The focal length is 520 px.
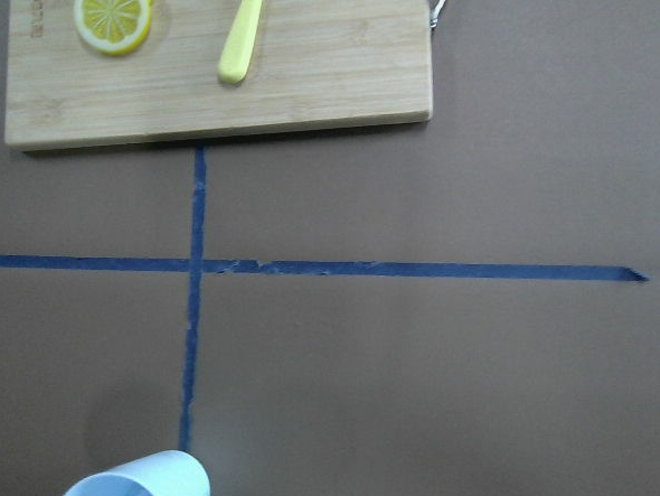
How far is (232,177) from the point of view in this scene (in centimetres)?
39.6

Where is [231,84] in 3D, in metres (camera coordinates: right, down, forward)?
(-0.073, -0.121, 0.385)

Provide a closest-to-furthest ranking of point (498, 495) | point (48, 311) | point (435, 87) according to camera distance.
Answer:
point (498, 495) < point (435, 87) < point (48, 311)

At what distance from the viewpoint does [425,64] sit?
1.205 ft

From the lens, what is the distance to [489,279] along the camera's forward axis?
0.362 m

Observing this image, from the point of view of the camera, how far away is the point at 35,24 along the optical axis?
41.2 cm

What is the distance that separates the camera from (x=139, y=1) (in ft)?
1.290

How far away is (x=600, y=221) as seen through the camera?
355 millimetres

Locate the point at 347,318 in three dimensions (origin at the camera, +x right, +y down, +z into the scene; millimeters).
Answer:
(13, 51, 374)

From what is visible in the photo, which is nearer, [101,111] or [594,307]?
[594,307]

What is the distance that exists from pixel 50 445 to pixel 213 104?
0.286m

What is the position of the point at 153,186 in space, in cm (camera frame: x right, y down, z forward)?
(-13.6, -4.8, 40.4)

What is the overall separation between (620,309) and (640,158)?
10.6 centimetres

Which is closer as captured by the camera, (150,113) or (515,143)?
(515,143)

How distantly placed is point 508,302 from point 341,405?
0.138m

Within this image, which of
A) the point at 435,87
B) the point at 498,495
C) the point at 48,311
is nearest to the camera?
the point at 498,495

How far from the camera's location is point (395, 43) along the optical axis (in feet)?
1.219

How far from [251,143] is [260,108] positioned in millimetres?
29

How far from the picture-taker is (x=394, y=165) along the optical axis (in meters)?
0.379

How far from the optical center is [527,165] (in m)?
0.366

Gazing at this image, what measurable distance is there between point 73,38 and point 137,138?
3.79 inches

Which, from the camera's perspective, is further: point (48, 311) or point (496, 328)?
point (48, 311)

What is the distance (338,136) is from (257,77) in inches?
2.87
